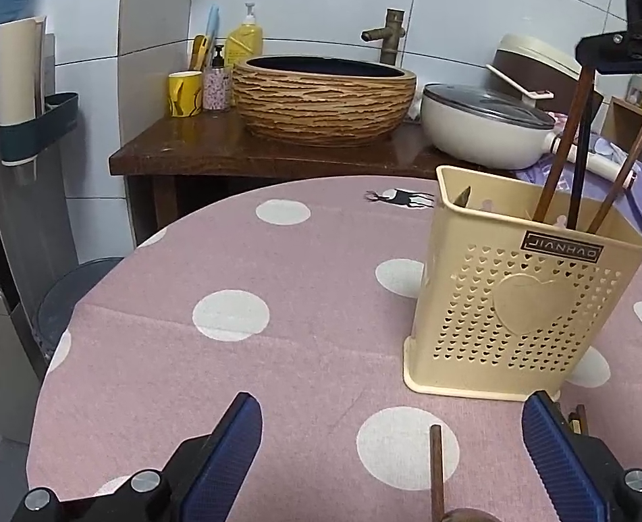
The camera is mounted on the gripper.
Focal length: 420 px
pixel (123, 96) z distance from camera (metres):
0.725
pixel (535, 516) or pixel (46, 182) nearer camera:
pixel (535, 516)
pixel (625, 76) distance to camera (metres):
0.967
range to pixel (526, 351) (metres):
0.263
